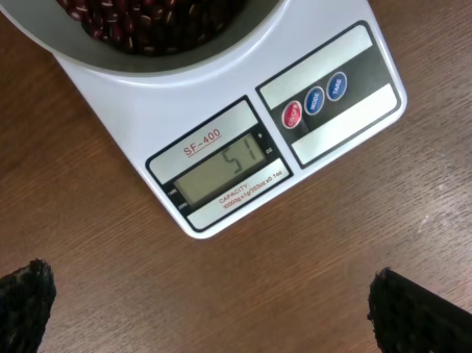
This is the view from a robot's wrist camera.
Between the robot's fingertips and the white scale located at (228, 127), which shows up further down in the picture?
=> the robot's fingertips
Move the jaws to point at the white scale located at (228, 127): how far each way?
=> 0.6 cm right; 0.9 cm up
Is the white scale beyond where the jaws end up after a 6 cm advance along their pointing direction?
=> yes
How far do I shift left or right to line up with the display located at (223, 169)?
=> 0.3 cm right
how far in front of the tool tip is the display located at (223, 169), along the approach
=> about 10.4 cm
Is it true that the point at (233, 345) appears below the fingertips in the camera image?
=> yes
